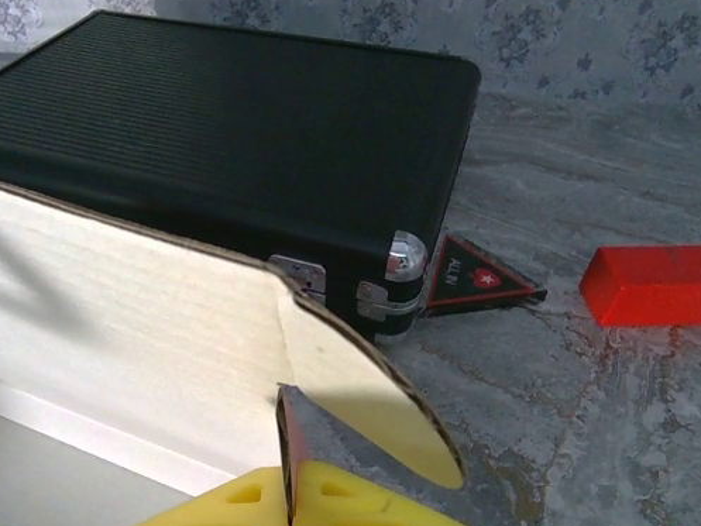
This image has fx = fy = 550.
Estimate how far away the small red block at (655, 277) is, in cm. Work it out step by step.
Actual size ≈ 3.9 cm
Edge pixels: (655, 247), (657, 325)
Apparent size = √((657 − 655)² + (325 − 247)²) = 78 px
Distance = focal length × actual size ÷ apparent size = 550 × 3.9 ÷ 78 = 27.5 cm
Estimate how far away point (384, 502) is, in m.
0.077
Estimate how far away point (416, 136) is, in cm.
28.5
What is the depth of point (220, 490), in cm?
8.2
